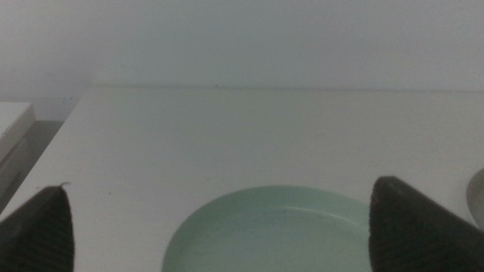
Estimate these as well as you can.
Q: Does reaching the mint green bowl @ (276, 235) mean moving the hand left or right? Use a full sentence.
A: The mint green bowl @ (276, 235) is positioned to the gripper's right.
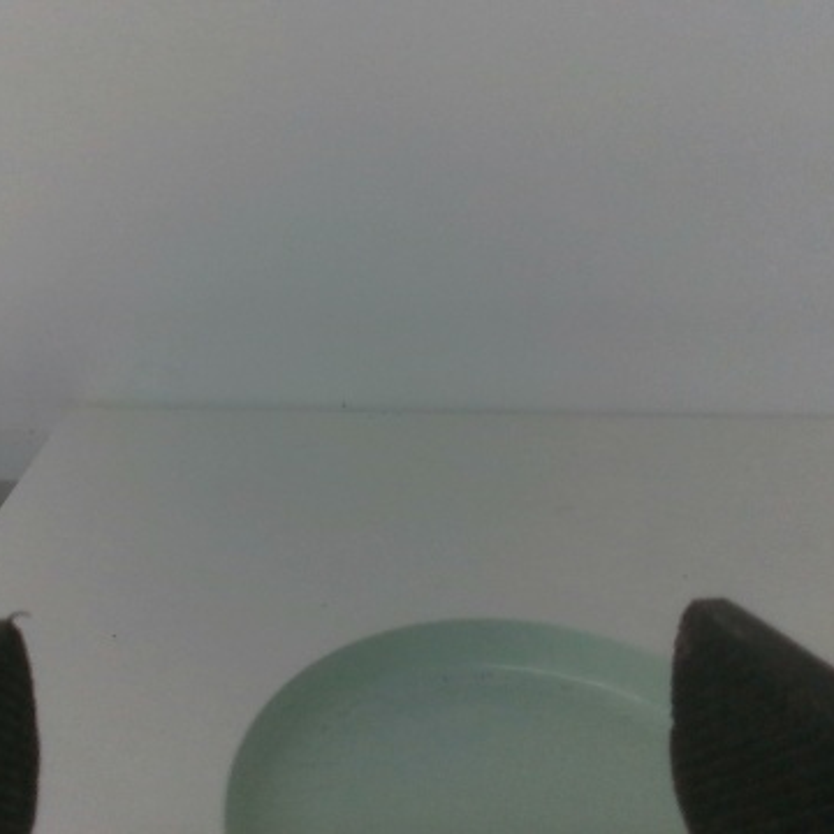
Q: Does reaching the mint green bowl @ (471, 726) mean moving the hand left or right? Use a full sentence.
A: The mint green bowl @ (471, 726) is positioned to the gripper's right.
